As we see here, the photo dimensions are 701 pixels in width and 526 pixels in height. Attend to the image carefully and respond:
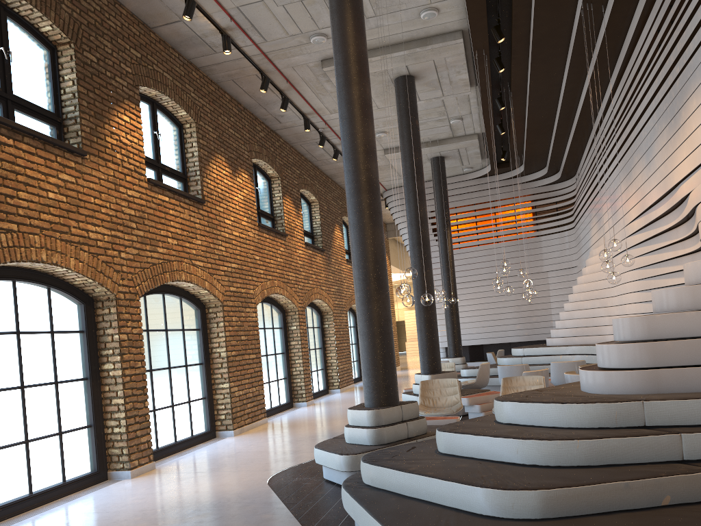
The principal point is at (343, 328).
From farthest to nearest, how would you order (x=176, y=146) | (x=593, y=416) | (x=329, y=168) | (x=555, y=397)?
(x=329, y=168)
(x=176, y=146)
(x=555, y=397)
(x=593, y=416)

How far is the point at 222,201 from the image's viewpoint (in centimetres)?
1046

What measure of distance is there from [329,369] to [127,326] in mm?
9395

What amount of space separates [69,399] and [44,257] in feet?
5.59

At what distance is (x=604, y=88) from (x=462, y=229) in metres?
8.35

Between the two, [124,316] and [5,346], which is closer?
[5,346]

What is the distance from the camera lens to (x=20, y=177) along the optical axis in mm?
6023

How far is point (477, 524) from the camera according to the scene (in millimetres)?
3337

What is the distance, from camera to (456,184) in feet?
60.9

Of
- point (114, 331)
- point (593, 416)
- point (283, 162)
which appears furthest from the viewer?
point (283, 162)

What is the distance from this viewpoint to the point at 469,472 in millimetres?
3805

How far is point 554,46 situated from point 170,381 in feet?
26.0

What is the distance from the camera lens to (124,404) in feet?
24.1

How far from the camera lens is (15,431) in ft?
20.2

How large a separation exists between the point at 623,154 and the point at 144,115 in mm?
7398

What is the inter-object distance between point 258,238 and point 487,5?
5693 mm

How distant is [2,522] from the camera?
19.1 ft

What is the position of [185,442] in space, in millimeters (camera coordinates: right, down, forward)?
(-2398, 1730, 9184)

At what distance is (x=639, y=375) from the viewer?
405 cm

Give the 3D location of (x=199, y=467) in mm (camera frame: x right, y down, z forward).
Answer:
(-1822, 1760, 7638)

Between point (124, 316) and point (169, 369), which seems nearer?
point (124, 316)

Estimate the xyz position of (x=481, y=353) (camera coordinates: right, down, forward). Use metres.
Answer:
(4.47, 0.80, 19.53)
